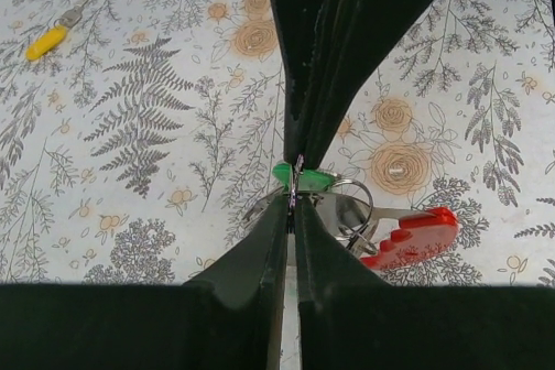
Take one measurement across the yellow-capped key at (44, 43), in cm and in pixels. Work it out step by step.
Actual size ≈ 4.8 cm
Edges: (27, 58), (65, 27)
Size in the image = √((65 - 27)² + (58 - 27)²) = 49 px
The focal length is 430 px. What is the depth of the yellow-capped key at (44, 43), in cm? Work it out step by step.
Depth = focal length × actual size / size in the image = 430 × 4.8 / 49 = 42.1 cm
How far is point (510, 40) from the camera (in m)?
0.316
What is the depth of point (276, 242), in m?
0.102
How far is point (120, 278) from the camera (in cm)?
30.2
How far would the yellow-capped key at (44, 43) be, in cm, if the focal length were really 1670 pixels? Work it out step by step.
Depth = focal length × actual size / size in the image = 1670 × 4.8 / 49 = 163.6 cm
